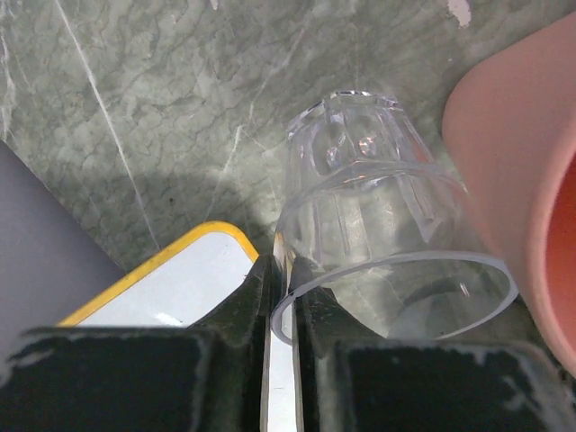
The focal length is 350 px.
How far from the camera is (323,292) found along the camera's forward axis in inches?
4.27

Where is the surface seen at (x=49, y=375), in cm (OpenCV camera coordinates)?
(-2.2, 1.5, 3.2)

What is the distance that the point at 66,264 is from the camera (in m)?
0.284

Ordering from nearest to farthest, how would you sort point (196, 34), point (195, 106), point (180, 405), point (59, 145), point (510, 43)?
point (180, 405)
point (510, 43)
point (196, 34)
point (195, 106)
point (59, 145)

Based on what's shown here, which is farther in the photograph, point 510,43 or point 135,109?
point 135,109

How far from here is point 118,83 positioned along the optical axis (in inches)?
7.89

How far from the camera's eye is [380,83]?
0.170 meters

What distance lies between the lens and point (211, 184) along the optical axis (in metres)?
0.223

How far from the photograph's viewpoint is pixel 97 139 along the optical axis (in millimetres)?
224

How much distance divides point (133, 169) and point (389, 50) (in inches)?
6.65

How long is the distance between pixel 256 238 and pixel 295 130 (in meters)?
0.082

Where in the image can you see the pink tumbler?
[531,180]

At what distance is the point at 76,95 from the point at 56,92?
14 mm

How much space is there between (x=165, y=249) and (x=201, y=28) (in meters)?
0.118

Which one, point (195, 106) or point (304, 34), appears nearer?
point (304, 34)

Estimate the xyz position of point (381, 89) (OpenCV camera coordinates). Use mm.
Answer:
(46, -63, 172)

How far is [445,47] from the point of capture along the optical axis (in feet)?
0.514

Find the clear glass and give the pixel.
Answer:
(378,207)

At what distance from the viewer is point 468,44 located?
15.4cm
